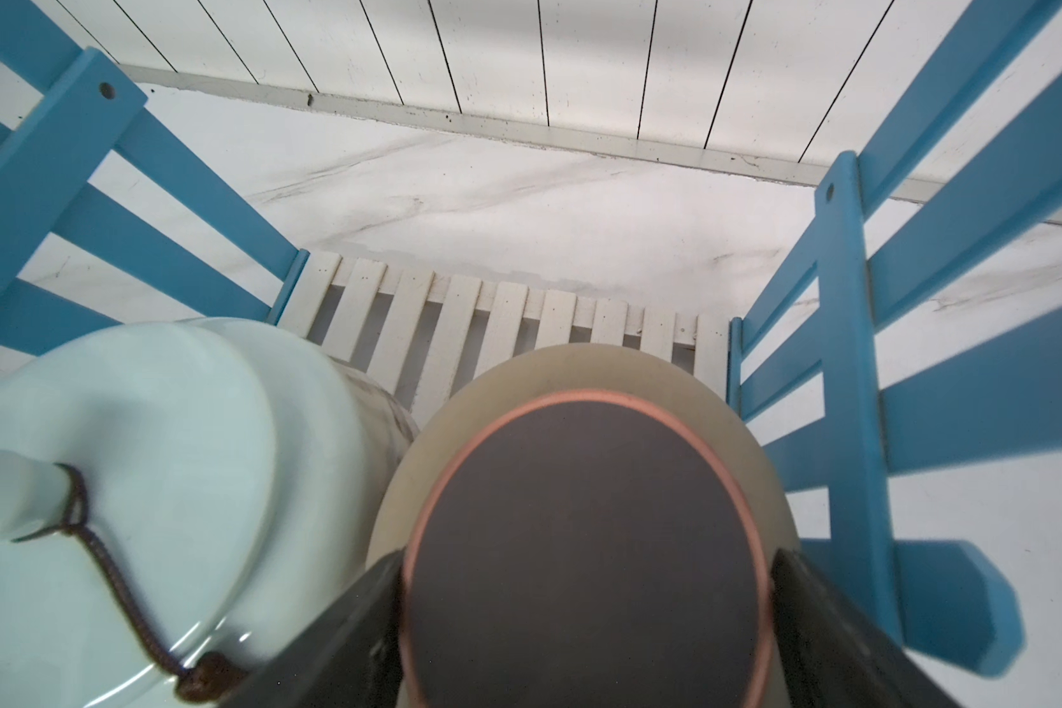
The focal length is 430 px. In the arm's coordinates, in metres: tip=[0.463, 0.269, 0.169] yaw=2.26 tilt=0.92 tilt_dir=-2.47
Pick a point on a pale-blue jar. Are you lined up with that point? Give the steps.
Pale-blue jar: at (164, 446)
Where the gripper would land if lowered vertically: (597, 576)
Gap right in the image ≈ -0.118 m
Gap up in the image ≈ 0.028 m
Image right, in the arm's axes = (cos(yaw), sin(yaw)) = (cos(2.26), sin(2.26)) = (-0.636, 0.772)
Image up, in the arm's axes = (-sin(yaw), cos(yaw)) = (-0.772, -0.636)
Move = gap right · image right + gap up · image up = -0.118 · (-0.636, 0.772) + 0.028 · (-0.772, -0.636) = (0.053, -0.109) m
Goal = tip + move = (0.463, 0.269) + (0.053, -0.109) = (0.516, 0.160) m
Distance to move = √(0.053² + (-0.109)²) = 0.121 m
Lined up (within 0.02 m)? 0.121 ≥ 0.02, so no
